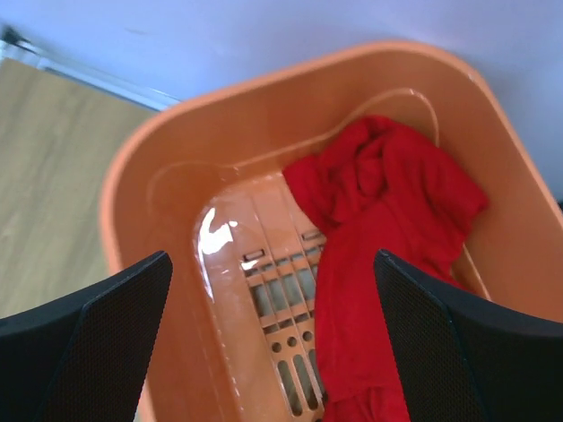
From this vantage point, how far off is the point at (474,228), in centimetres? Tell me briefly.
29.6 centimetres from the camera.

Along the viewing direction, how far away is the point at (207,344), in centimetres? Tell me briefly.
Somewhere near 31.4 centimetres.

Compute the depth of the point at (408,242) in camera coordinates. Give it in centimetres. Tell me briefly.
28.1 centimetres.

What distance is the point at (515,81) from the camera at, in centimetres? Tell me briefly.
Depth: 24.0 centimetres.

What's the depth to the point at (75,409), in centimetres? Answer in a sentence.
I'd say 8.3 centimetres.

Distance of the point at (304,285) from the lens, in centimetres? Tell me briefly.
Close to 34.9 centimetres.

